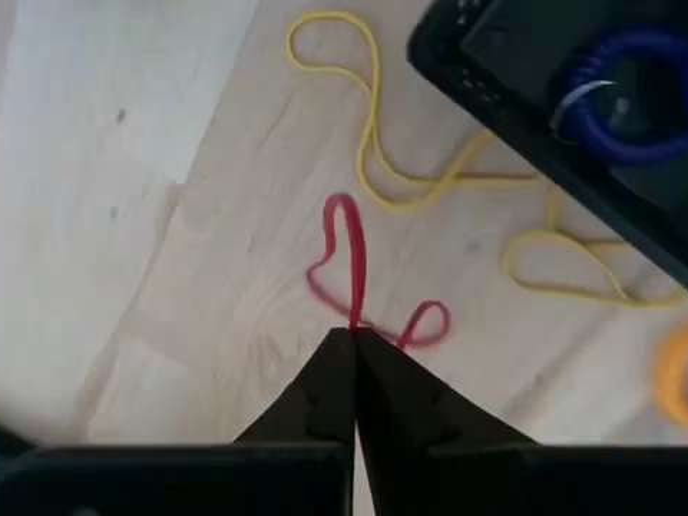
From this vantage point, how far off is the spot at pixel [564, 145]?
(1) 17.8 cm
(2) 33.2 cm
1
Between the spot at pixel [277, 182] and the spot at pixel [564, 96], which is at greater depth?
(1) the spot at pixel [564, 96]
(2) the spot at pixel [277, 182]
2
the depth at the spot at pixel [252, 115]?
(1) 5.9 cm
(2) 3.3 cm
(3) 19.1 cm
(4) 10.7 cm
3
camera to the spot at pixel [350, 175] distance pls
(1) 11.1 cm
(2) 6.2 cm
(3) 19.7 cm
3
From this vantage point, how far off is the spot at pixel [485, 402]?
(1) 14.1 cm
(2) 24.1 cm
2
